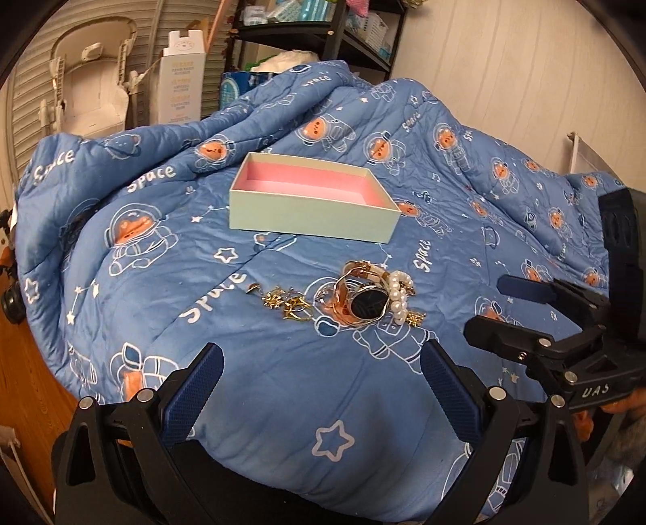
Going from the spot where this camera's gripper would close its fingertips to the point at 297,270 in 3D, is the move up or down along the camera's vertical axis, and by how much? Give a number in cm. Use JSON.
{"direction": "up", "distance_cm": 3.6}

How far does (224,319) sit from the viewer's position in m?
0.173

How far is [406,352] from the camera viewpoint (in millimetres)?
183

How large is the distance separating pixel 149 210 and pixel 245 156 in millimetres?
217

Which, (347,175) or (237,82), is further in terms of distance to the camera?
(237,82)

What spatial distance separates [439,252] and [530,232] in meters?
0.460

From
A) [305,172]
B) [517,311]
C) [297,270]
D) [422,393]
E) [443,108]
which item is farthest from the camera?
[443,108]

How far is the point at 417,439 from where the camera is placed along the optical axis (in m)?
0.128

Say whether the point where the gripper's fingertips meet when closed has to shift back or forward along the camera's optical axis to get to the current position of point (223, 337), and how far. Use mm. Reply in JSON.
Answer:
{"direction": "forward", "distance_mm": 30}

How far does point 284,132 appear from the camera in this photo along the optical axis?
42.9 cm

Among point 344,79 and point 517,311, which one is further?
point 344,79

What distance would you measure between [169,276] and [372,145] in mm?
445

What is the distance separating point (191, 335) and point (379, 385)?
137 mm

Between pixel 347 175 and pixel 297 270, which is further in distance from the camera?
pixel 347 175

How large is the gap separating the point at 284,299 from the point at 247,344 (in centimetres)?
5.6

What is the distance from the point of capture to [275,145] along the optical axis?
41.3 cm

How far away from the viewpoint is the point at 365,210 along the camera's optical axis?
27.2cm

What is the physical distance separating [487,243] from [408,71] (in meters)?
1.308

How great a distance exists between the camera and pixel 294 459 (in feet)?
0.381

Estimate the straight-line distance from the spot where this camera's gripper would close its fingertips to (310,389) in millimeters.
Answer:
44

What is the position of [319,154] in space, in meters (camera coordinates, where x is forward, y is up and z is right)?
(0.446, 0.229, -0.007)

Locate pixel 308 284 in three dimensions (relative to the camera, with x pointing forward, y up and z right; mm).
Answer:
(227, -11, -13)

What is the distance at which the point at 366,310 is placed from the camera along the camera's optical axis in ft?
0.687

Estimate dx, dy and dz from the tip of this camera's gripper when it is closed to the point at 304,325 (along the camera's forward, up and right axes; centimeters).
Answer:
(5.9, -0.7, -1.4)

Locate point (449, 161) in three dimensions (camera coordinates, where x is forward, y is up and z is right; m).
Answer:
(0.509, 0.271, 0.312)

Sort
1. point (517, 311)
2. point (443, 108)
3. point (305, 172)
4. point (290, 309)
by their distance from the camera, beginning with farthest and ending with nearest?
point (443, 108)
point (305, 172)
point (517, 311)
point (290, 309)

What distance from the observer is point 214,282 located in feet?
0.659
